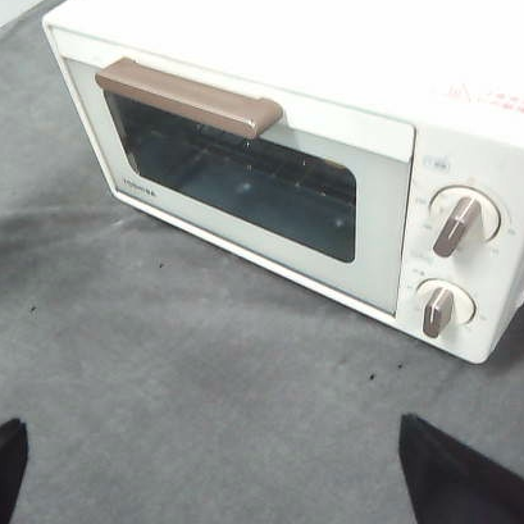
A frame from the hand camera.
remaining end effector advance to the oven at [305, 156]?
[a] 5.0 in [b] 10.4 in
b
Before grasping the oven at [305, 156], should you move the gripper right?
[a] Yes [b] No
a
